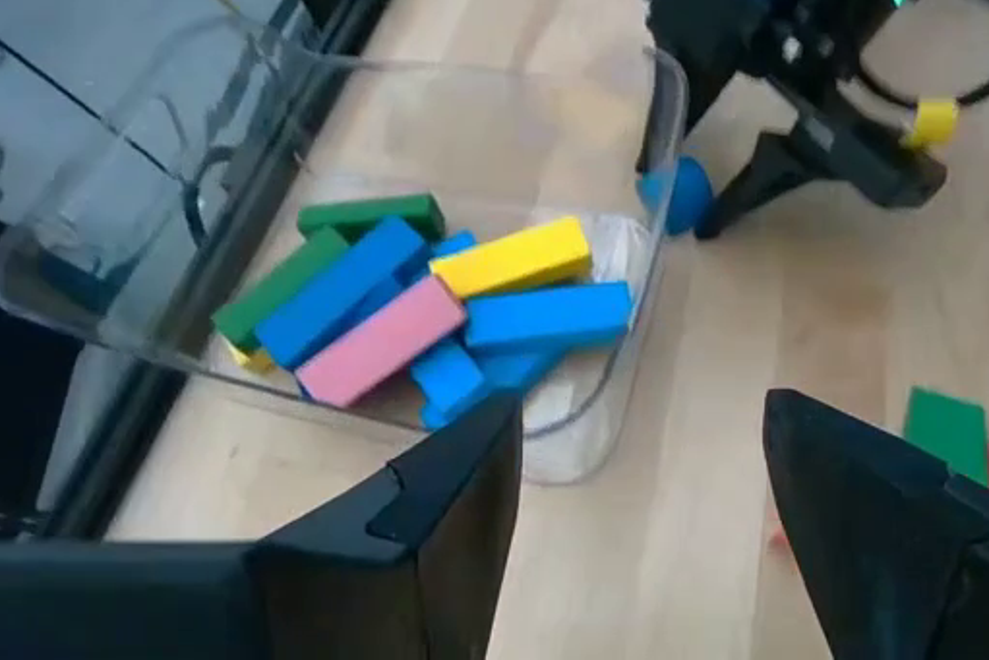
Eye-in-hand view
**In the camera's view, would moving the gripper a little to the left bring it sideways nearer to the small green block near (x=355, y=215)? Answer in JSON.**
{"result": "yes"}

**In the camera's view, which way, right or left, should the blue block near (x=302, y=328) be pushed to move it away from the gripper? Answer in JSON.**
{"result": "left"}

